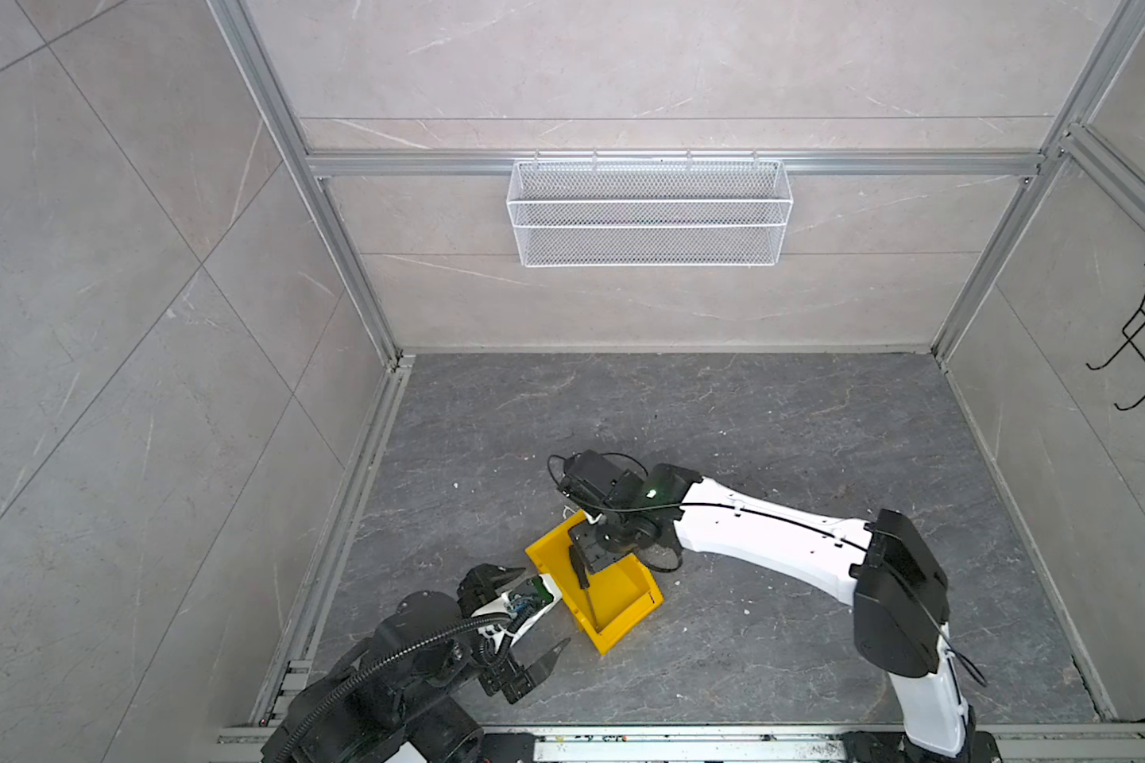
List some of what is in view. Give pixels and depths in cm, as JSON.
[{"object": "white wire mesh basket", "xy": [740, 208], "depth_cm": 92.5}]
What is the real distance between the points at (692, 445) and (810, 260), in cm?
41.6
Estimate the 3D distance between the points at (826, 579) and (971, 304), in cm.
88.5
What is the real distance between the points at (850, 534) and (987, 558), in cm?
59.1
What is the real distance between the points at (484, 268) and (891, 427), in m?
0.840
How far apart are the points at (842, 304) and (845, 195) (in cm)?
25.0
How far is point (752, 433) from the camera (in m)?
1.102
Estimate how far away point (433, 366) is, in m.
1.223
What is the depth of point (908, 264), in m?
1.118
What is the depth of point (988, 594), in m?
0.902
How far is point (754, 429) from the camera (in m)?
1.109
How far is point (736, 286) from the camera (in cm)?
115.4
